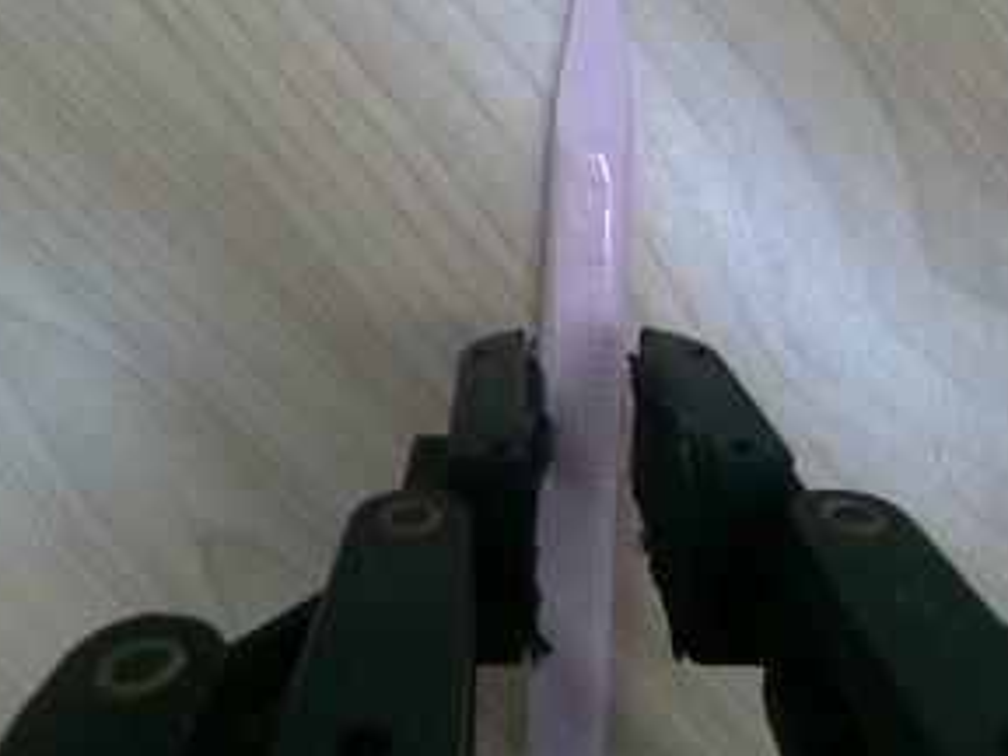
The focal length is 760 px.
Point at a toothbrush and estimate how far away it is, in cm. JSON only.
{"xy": [586, 152], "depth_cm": 12.0}
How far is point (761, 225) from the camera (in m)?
0.123
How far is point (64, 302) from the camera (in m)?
0.129
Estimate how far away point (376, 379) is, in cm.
12.8
